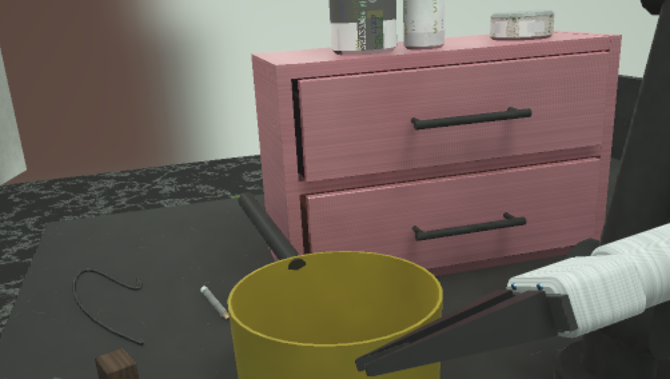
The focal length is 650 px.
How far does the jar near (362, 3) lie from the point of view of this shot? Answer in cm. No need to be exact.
Somewhere near 80 cm.
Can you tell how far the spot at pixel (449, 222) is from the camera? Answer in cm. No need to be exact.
The spot at pixel (449, 222) sits about 86 cm away.
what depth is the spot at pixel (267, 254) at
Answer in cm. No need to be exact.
100 cm or so.
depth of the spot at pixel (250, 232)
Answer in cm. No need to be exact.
The camera is 110 cm from the spot at pixel (250, 232).
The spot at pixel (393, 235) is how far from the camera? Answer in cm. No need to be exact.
85 cm or so.
